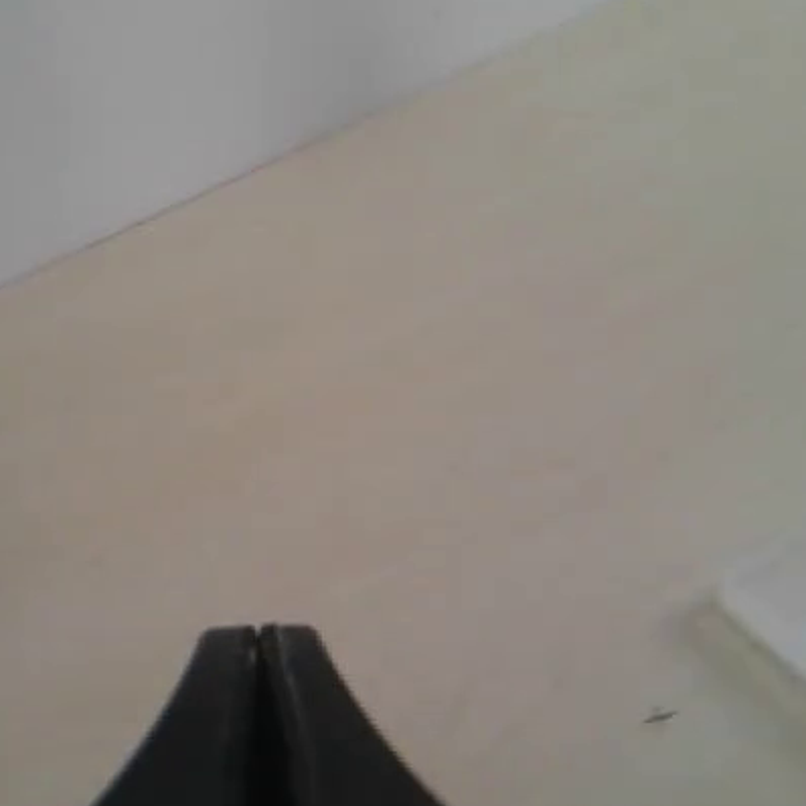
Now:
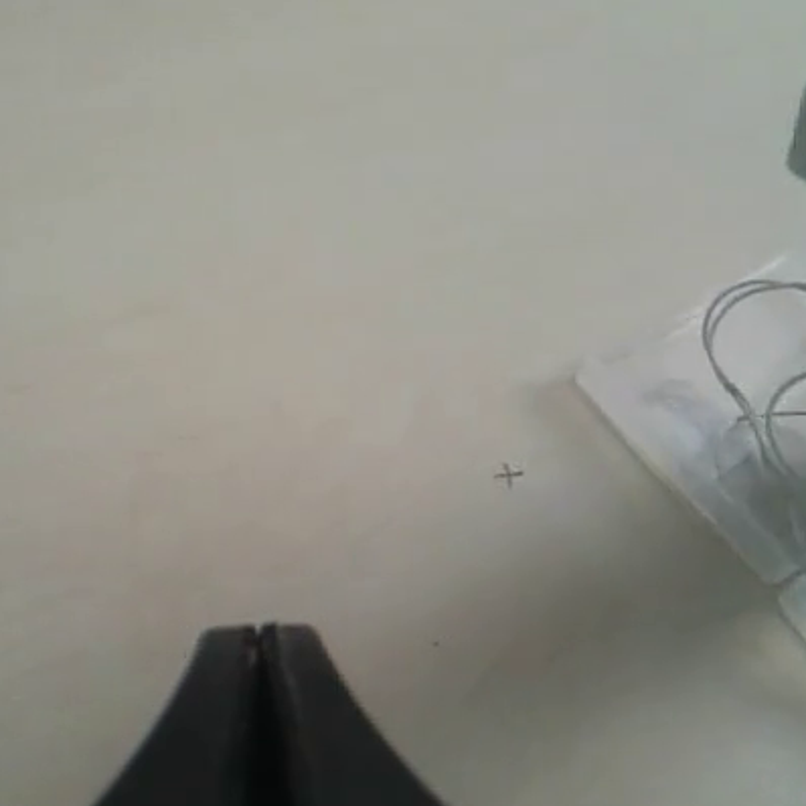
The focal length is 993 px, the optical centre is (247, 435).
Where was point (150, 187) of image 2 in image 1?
[292, 471]
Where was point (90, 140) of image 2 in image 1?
[239, 438]
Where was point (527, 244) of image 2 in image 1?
[659, 465]
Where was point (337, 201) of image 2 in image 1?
[463, 454]
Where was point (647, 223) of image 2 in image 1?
[789, 422]
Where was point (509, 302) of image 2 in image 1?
[645, 531]
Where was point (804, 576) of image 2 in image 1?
out of view
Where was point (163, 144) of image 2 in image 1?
[301, 429]
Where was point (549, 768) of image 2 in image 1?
out of view
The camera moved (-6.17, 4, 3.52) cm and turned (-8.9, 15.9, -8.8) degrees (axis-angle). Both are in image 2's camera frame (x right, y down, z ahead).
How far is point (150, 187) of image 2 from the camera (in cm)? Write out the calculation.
Same point in image 1: (292, 471)
Lens distortion: small
Without the rotation = (292, 471) rotated by (8.9, -15.9, 8.8) degrees = (18, 300)
Disparity in x = 18 - 150 = -132 px
Pixels from centre = 18 - 247 = -229 px
Depth = (focal length * move right - pixels from centre * move ahead) / disparity = (993 * (-6.17) - (-229) * 3.52) / (-132) = (-6126.81 - (-806.08)) / (-132) = -5320.73 / (-132) = 40.3 cm
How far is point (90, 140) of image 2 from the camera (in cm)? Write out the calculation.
Same point in image 1: (239, 438)
Lens distortion: small
Without the rotation = (239, 438) rotated by (8.9, -15.9, 8.8) degrees = (-34, 256)
Disparity in x = -34 - 90 = -124 px
Pixels from centre = -34 - 247 = -281 px
Depth = (focal length * move right - pixels from centre * move ahead) / disparity = (993 * (-6.17) - (-281) * 3.52) / (-124) = (-6126.81 - (-989.12)) / (-124) = -5137.69 / (-124) = 41.4 cm
